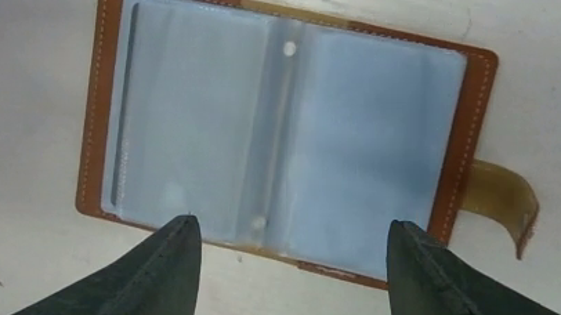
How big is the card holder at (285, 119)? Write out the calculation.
True size ≈ 16.1 cm
Edges: (90, 94), (472, 177)
Size in pixels = sqrt((472 - 90)^2 + (177 - 94)^2) = 391 px
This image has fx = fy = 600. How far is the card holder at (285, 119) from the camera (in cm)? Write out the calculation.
Depth = focal length * true size / size in pixels = 600 * 16.1 / 391 = 24.7 cm
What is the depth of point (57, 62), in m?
0.253
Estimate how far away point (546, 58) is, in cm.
22.6
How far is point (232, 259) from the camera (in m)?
0.263
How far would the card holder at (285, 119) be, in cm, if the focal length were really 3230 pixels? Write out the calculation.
Depth = focal length * true size / size in pixels = 3230 * 16.1 / 391 = 133.0 cm
